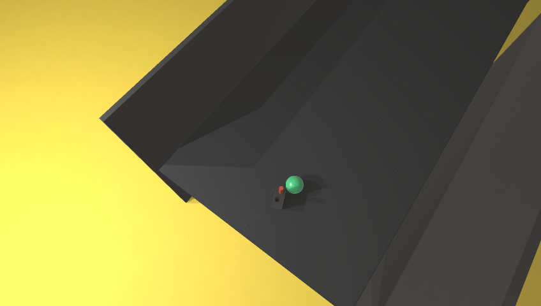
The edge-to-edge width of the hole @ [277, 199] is 2 centimeters.
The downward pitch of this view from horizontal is 66 deg.
